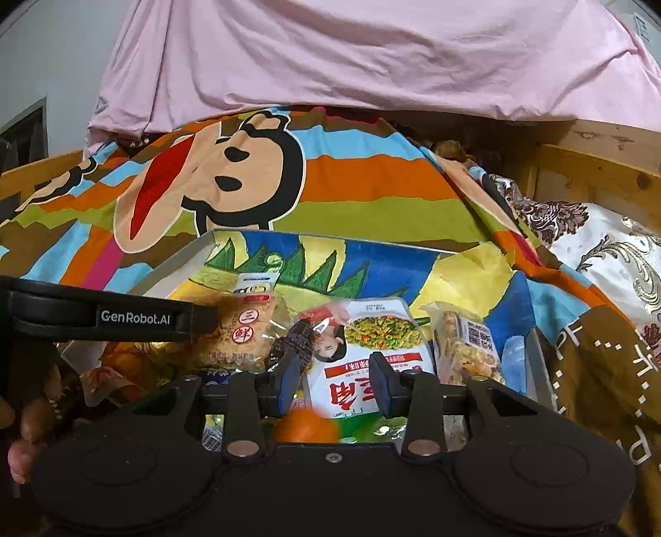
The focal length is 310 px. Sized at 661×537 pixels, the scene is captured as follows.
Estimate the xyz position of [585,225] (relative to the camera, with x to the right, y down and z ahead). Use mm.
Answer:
(315, -75, 288)

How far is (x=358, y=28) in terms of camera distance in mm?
465

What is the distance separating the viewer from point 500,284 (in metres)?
0.255

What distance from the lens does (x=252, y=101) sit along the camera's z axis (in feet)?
1.819

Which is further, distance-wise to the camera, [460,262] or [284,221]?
[284,221]

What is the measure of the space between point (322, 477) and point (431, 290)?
0.261 metres

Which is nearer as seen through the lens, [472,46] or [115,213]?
[115,213]

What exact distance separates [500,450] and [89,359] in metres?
0.298

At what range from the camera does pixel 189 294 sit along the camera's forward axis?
0.307 m

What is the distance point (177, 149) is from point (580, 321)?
0.596 m

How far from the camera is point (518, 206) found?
0.427 meters

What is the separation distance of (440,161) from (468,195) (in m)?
0.103

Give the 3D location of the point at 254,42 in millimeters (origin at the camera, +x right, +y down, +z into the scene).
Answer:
(-192, -586, 556)

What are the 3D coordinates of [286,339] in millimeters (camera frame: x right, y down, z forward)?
(-32, 37, 205)

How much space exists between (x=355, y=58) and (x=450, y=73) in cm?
19.2

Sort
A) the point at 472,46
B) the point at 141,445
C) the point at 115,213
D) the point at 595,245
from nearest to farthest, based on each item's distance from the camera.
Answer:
the point at 141,445 < the point at 595,245 < the point at 115,213 < the point at 472,46

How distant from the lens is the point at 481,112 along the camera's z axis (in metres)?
0.469

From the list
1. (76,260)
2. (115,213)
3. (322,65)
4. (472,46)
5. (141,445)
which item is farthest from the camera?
(322,65)

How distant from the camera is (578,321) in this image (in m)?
0.182

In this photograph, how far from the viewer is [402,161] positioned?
0.449 m

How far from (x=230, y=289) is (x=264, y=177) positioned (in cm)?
22.3

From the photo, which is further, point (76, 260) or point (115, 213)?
point (115, 213)

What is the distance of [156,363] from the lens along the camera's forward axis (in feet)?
0.653
